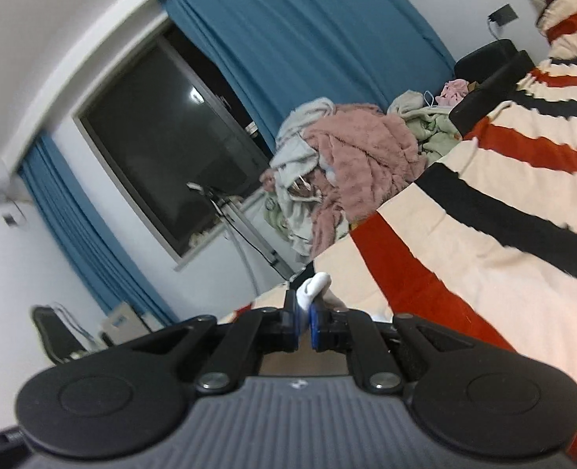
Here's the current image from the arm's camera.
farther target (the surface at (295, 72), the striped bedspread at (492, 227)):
the surface at (295, 72)
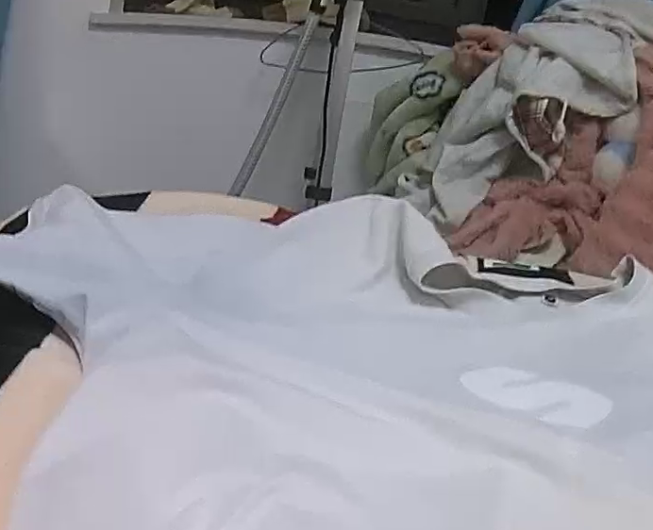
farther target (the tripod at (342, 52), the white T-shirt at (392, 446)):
the tripod
